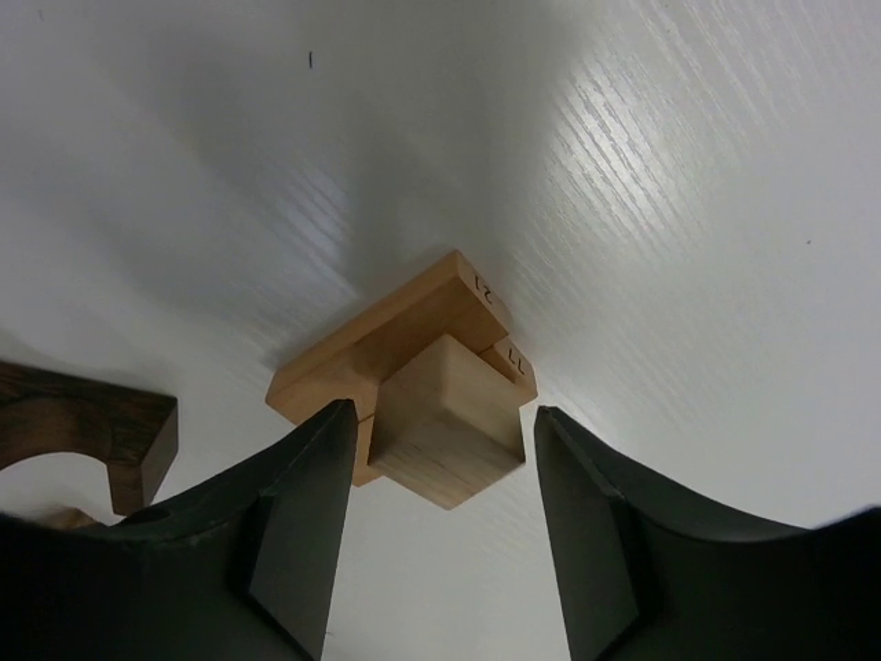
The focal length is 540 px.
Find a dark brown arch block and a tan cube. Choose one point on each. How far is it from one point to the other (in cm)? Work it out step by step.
Dark brown arch block: at (117, 426), depth ≈ 17.0 cm
Tan cube: at (448, 434), depth ≈ 13.2 cm
Offset in the image plane ≈ 10.5 cm
Depth offset = 17.0 - 13.2 = 3.8 cm
Straight-line distance = √(offset in the image plane² + depth offset²) = √(10.5² + 3.8²) = 11.2 cm
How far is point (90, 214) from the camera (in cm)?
14.4
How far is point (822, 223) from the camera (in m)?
0.14
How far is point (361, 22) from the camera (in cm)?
11.7
